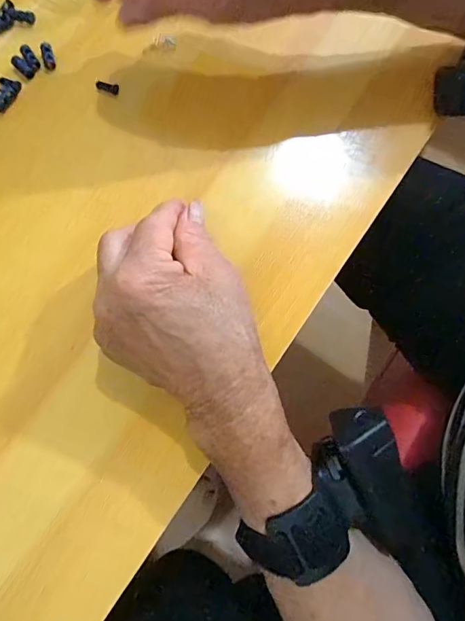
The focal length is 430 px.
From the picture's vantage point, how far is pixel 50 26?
1.007 feet

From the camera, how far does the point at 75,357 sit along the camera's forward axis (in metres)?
0.27

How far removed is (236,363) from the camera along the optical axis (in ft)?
0.69

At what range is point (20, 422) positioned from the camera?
0.26 m

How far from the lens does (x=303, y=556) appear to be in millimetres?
221

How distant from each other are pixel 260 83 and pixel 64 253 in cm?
18.0

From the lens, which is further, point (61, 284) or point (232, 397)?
point (61, 284)

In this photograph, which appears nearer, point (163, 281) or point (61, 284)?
point (163, 281)

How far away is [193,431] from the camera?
230mm

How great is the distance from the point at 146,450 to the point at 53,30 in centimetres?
30.5

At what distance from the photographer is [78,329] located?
26.9 cm

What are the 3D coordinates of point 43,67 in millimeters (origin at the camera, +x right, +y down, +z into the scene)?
(-137, -175, 297)

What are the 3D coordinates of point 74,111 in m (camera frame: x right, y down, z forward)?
(-0.113, -0.142, 0.295)

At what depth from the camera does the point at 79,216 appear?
282mm

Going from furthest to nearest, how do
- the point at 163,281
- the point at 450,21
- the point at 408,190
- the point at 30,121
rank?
the point at 408,190 → the point at 30,121 → the point at 450,21 → the point at 163,281

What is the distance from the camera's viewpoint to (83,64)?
0.973 ft

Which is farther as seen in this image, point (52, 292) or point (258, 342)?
point (52, 292)

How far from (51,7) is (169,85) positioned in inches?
4.58

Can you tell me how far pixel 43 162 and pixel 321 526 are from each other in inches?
11.05

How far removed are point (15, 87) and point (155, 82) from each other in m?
0.10

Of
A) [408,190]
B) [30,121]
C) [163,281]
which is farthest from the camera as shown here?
[408,190]

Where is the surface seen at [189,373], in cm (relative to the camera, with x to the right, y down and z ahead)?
(-2.1, 3.0, 20.9)

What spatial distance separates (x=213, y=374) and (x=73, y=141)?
0.654ft
